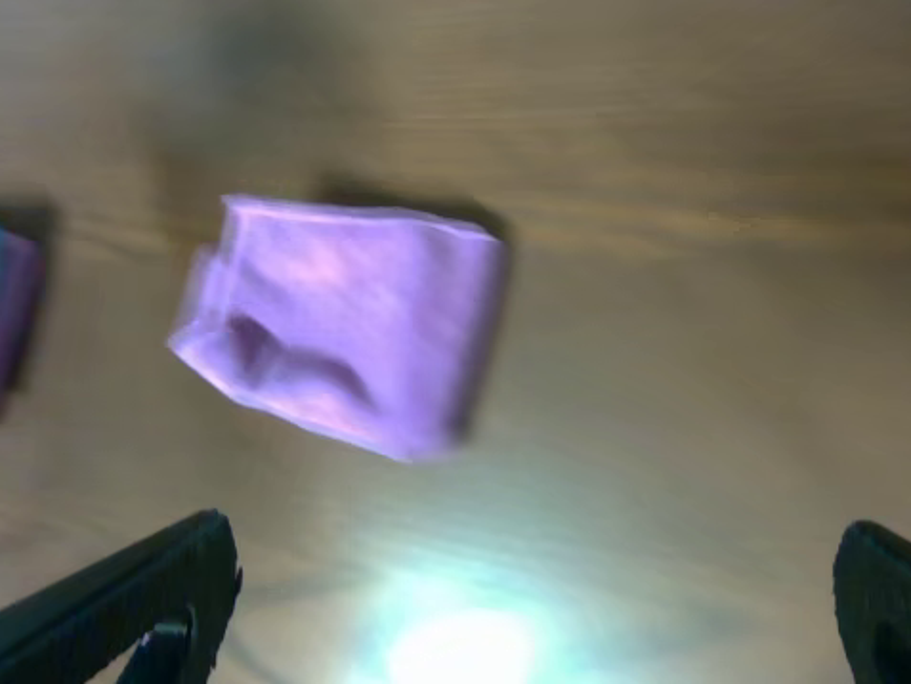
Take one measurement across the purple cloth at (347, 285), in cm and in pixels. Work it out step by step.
Real span ≈ 11.6 cm
Endpoints: (302, 425), (372, 209)
Span in the image = sqrt((372 - 302)^2 + (425 - 209)^2) = 227 px
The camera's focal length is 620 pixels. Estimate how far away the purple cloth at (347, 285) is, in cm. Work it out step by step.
Depth = focal length * real span / span in the image = 620 * 11.6 / 227 = 31.7 cm
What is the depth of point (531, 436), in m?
0.330
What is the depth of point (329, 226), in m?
0.321
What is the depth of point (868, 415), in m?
0.293
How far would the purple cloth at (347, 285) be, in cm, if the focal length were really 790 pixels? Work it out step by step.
Depth = focal length * real span / span in the image = 790 * 11.6 / 227 = 40.4 cm
